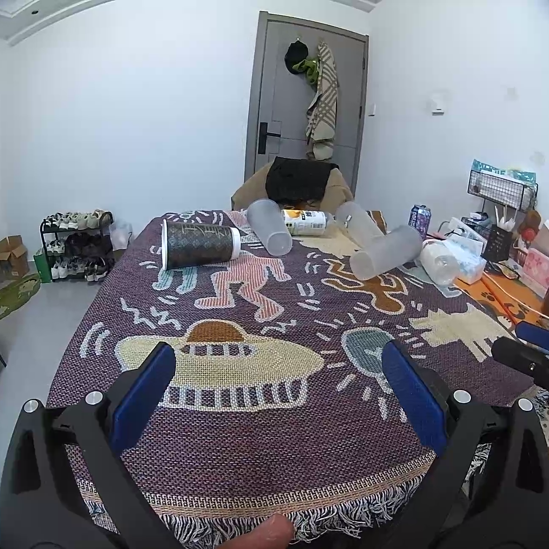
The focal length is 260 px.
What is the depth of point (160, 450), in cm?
15.9
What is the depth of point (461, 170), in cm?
93.6
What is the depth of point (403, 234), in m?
0.502
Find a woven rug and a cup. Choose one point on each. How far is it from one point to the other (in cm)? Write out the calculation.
Woven rug: pixel (278, 412), depth ≈ 21.2 cm
Cup: pixel (264, 214), depth ≈ 57.2 cm
Difference across the image ≈ 25.7 cm
Depth difference = 57.2 − 21.2 = 36.0 cm
Distance = √(difference across the image² + depth difference²) = √(25.7² + 36.0²) = 44.2 cm
